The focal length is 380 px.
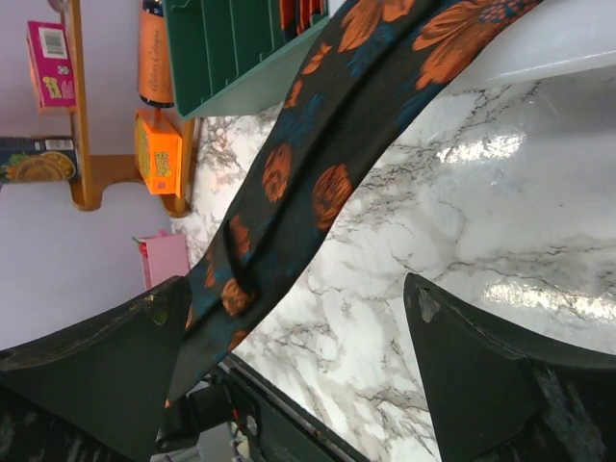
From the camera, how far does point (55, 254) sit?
707 millimetres

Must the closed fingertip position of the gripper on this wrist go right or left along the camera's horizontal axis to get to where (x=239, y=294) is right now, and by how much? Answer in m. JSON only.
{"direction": "left", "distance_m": 0.025}

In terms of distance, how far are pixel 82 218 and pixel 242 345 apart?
424mm

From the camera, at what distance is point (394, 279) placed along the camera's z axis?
29.0 cm

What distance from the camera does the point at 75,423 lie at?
0.251 feet

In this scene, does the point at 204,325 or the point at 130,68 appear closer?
the point at 204,325

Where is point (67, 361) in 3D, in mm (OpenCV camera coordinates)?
(-48, 26, 75)

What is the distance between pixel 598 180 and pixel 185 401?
1.900ft

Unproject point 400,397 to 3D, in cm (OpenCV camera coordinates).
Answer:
(7.3, 13.2, 30.2)

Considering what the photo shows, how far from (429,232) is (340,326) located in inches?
5.62

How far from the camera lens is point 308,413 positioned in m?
0.428

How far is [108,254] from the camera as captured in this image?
760mm

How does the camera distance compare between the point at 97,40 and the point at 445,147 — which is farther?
the point at 97,40

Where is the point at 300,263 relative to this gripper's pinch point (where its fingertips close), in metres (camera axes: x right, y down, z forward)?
(0.002, -0.008, 0.000)

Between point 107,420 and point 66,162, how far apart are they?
612mm

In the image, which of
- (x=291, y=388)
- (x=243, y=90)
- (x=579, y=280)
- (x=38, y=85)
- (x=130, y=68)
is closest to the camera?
(x=579, y=280)

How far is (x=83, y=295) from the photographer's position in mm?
740

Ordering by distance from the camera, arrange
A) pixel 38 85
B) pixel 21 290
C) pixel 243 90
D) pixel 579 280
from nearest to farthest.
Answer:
pixel 579 280 → pixel 243 90 → pixel 38 85 → pixel 21 290

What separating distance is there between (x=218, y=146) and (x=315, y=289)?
0.881ft

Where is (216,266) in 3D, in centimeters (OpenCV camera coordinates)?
(-4.6, 1.6, 18.4)

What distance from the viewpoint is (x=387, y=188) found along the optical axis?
0.928ft

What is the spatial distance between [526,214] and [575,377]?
0.565 ft

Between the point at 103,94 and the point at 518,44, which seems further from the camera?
the point at 103,94

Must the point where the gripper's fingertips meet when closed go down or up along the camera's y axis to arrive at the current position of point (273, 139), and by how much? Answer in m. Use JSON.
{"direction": "up", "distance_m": 0.059}

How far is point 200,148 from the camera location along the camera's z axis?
1.948 ft

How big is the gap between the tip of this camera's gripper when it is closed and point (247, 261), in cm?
2.9

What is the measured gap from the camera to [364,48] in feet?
0.404
